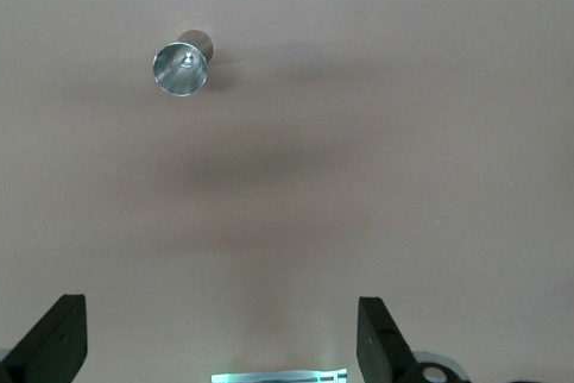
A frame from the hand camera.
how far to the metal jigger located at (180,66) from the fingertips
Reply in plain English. Measured from the fingertips, the metal jigger located at (180,66) is 0.274 m away.
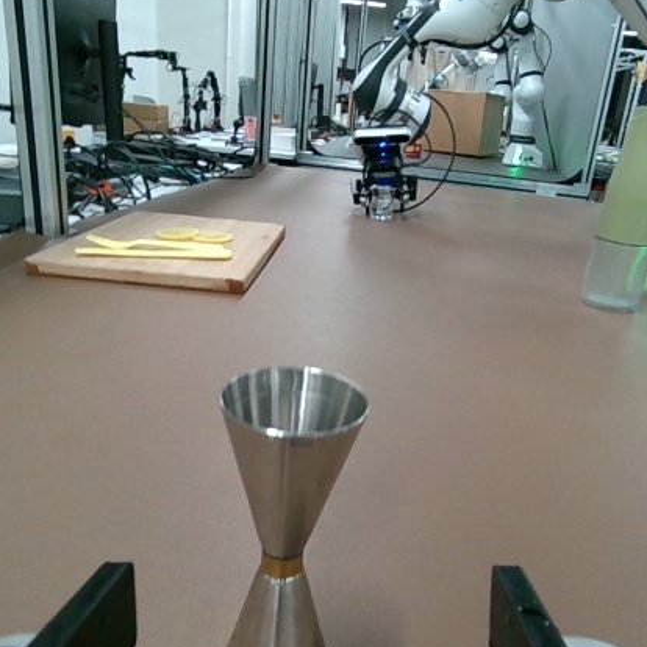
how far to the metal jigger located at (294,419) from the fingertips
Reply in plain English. Measured from the fingertips, the metal jigger located at (294,419) is 0.056 m away.
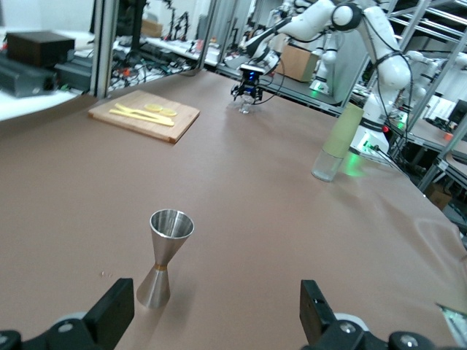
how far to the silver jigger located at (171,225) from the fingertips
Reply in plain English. Measured from the fingertips, the silver jigger located at (171,225) is 0.168 m away.
